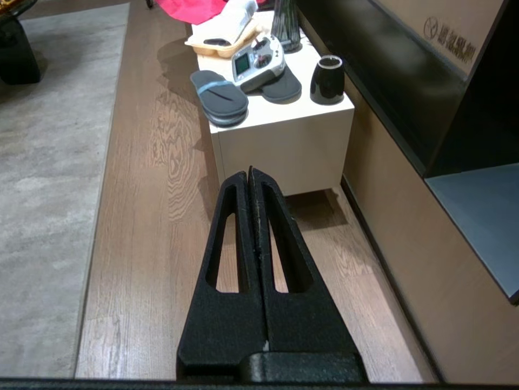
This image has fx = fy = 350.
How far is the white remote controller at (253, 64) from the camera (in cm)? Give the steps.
Physical size ≈ 15.4 cm
Edge pixels: (233, 76), (282, 48)
Size in the image = sqrt((282 - 233)^2 + (76 - 48)^2) = 56 px
Depth = focal length * physical size / size in the image = 350 * 15.4 / 56 = 96.2 cm
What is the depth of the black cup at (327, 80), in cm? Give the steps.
Physical size ≈ 12.6 cm
Edge pixels: (326, 104), (329, 55)
Size in the image = sqrt((329 - 326)^2 + (104 - 55)^2) = 49 px
Depth = focal length * physical size / size in the image = 350 * 12.6 / 49 = 90.0 cm
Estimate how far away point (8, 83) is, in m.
2.09
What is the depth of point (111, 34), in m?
2.42
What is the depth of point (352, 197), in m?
1.17
